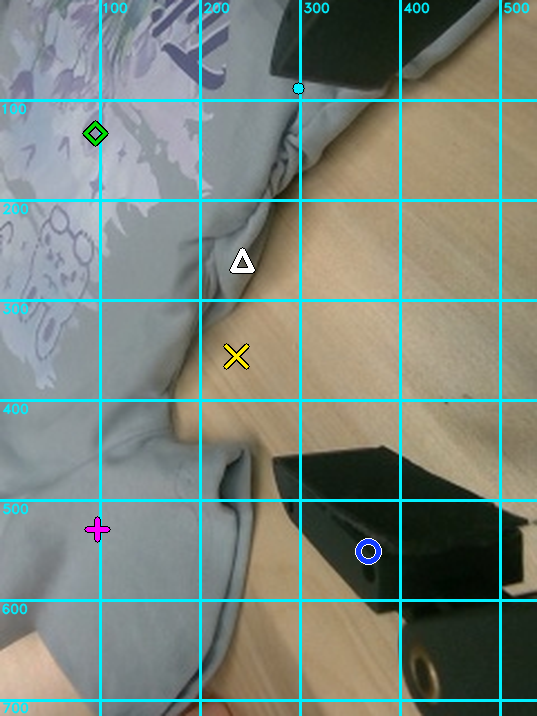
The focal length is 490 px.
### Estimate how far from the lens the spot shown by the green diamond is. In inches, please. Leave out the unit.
9.0

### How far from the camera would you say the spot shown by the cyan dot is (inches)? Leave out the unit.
5.3

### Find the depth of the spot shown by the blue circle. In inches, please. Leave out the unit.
2.6

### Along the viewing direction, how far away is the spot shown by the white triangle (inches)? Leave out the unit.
6.0

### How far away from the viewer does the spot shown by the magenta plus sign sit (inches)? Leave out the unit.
8.3

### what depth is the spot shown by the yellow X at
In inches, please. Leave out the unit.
6.7

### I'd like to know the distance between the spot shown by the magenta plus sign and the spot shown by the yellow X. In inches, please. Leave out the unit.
4.0

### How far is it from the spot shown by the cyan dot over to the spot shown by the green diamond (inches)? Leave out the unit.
5.3

